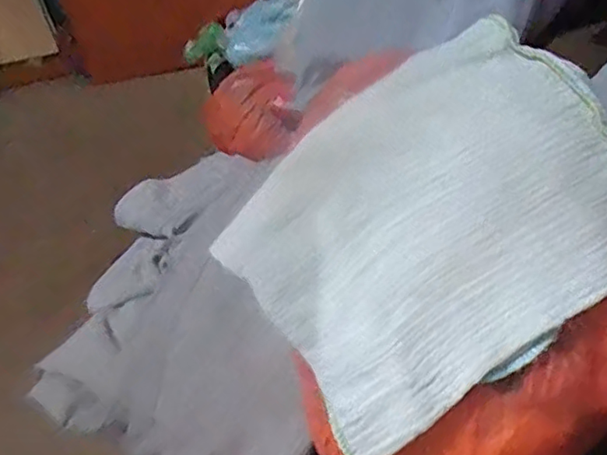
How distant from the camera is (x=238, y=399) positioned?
1.375 ft

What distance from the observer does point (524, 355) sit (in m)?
0.279

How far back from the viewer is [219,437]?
0.409 meters

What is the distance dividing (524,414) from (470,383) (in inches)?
1.50

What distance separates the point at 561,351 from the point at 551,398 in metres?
0.025

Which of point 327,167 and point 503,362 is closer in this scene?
point 503,362

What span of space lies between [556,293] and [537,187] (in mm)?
58

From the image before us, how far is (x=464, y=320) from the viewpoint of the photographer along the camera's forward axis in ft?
0.938

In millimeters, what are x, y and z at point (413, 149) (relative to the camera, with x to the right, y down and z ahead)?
(61, -43, 315)

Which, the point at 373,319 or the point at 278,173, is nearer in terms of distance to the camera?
the point at 373,319

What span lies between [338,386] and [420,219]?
97 millimetres

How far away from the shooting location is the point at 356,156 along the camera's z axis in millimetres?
320

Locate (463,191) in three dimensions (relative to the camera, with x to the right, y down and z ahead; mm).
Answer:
(86, -19, 302)

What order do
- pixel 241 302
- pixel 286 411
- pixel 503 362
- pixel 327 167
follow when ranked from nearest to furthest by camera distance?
pixel 503 362
pixel 327 167
pixel 286 411
pixel 241 302

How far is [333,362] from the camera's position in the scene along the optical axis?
11.71 inches

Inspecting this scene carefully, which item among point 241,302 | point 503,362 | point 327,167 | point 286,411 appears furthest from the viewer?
point 241,302

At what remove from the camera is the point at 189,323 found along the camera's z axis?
0.460m

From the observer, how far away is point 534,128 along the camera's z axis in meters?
0.315

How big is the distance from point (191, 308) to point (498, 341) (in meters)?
0.263

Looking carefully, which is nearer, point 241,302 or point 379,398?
point 379,398

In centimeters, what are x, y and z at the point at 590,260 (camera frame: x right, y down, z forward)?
(15.0, 1.7, 28.8)

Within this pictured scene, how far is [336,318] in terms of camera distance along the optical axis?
300mm

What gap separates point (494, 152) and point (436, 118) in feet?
0.127
